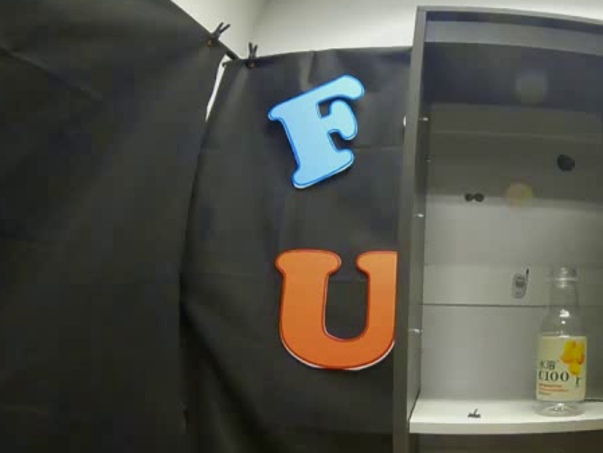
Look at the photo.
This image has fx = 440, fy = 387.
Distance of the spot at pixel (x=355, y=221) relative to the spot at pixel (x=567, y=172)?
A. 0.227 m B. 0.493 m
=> B.
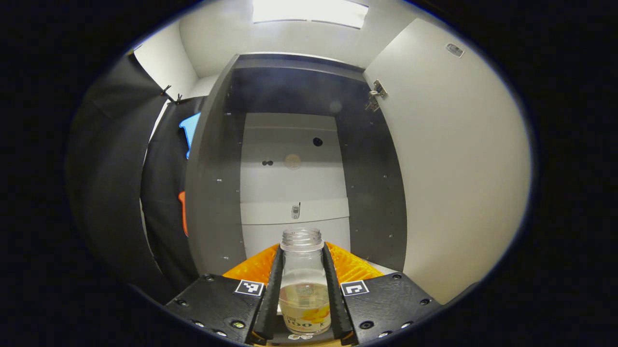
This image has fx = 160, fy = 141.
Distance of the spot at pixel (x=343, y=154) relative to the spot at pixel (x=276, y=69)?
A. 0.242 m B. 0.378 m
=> B.
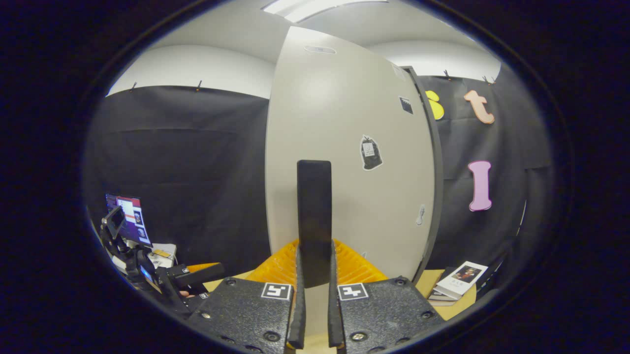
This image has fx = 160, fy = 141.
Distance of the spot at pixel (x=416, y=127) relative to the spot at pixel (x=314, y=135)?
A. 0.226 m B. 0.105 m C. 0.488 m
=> A.
